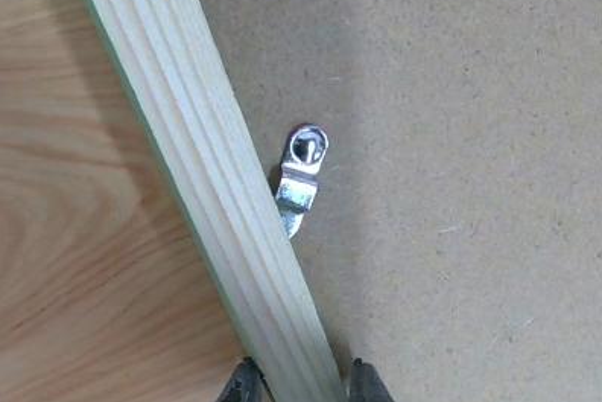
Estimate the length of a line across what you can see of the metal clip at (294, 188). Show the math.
Physical size ≈ 2.2 cm
Opposite edges: (285, 229), (311, 124)
Size in the image = sqrt((311 - 285)^2 + (229 - 124)^2) = 108 px
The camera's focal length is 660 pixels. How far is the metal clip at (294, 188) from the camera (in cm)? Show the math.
Depth = focal length * physical size / size in the image = 660 * 2.2 / 108 = 13.4 cm
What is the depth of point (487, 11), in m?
0.131
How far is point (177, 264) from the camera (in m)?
0.138
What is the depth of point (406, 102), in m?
0.133
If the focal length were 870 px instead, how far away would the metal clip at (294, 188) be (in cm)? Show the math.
Depth = focal length * physical size / size in the image = 870 * 2.2 / 108 = 17.7 cm
